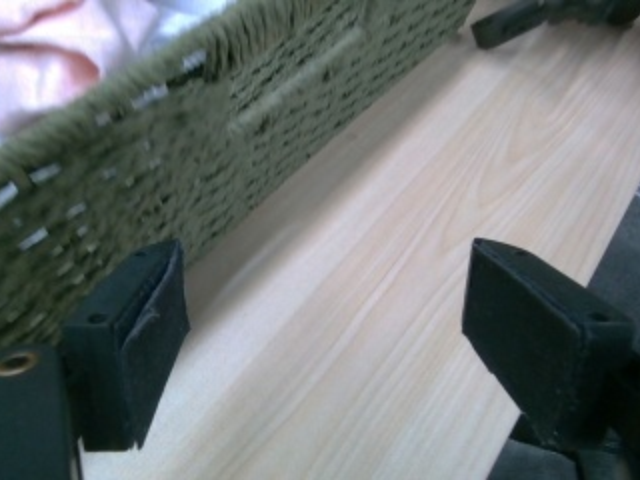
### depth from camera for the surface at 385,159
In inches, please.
10 inches, roughly.

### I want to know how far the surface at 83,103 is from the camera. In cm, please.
I'd say 9 centimeters.

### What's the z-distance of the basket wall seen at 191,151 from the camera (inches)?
I'd say 5 inches.

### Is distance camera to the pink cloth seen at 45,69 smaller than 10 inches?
yes

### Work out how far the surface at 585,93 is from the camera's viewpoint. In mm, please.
About 313 millimeters from the camera.

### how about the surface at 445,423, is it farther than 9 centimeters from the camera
yes

